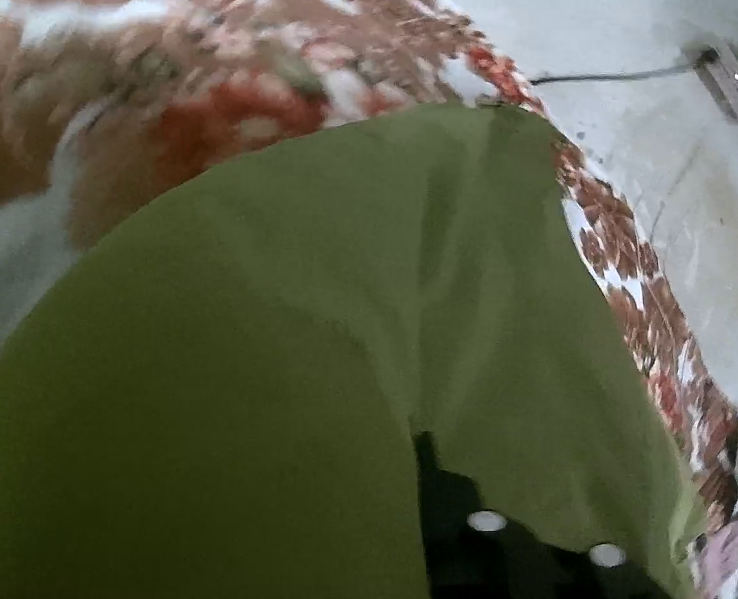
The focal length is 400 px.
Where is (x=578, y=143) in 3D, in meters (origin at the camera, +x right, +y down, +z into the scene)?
(0.414, -0.332, 0.676)

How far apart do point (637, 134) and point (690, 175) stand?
144 millimetres

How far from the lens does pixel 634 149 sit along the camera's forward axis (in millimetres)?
624

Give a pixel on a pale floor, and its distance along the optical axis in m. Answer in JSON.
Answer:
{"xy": [673, 197], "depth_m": 0.627}

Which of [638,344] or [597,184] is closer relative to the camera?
[638,344]

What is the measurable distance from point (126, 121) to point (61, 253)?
0.267ft

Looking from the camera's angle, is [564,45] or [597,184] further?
[597,184]

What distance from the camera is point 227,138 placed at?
183 mm

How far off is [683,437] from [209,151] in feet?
3.000

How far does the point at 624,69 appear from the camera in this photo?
0.553m

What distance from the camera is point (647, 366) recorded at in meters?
0.574

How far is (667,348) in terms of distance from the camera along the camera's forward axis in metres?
0.645

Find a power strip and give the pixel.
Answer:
(729,75)

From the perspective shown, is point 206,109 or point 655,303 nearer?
point 206,109

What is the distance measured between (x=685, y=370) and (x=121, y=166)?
3.239ft

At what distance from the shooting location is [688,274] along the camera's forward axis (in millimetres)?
678

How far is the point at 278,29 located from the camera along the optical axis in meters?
0.281

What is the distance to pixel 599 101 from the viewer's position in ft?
2.009

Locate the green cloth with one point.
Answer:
(231, 376)

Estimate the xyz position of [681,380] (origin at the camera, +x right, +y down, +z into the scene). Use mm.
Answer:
(680, 153, 648)
